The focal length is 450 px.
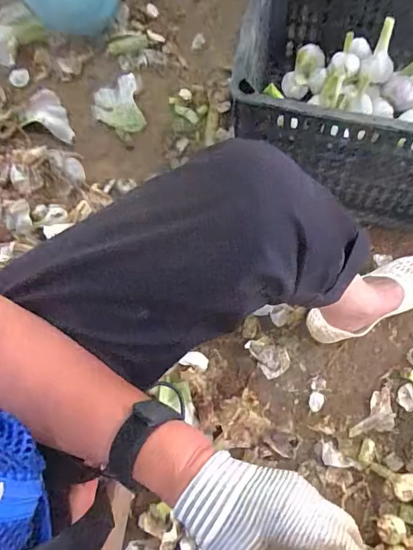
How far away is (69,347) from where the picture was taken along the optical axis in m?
0.355

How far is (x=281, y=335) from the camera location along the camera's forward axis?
28.16 inches

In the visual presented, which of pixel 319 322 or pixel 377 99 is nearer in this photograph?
pixel 319 322

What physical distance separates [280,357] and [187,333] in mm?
366

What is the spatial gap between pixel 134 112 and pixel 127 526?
679mm

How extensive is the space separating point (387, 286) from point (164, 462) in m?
0.475

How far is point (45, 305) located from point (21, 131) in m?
0.567

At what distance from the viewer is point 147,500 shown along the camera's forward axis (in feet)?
2.113

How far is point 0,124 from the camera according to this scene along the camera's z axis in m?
0.839

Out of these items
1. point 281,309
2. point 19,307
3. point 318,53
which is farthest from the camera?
point 318,53

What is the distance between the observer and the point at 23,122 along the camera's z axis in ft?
2.745

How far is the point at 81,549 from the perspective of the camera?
0.336m

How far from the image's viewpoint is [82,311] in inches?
14.09

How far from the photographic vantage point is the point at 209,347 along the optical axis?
27.74 inches

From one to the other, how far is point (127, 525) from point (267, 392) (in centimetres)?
28.6

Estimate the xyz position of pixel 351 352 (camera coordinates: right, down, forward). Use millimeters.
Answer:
(237, 130, 699)

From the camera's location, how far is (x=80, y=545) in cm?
33.7

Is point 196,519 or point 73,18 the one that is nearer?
point 196,519

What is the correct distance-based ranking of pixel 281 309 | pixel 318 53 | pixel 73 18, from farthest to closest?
pixel 73 18
pixel 318 53
pixel 281 309

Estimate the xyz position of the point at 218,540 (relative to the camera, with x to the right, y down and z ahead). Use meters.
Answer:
(0.008, 0.177, 0.278)

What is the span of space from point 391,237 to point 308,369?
10.88 inches

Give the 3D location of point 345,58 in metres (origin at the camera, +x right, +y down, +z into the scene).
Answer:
(0.226, -0.339, 0.748)

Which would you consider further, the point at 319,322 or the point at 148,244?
the point at 319,322
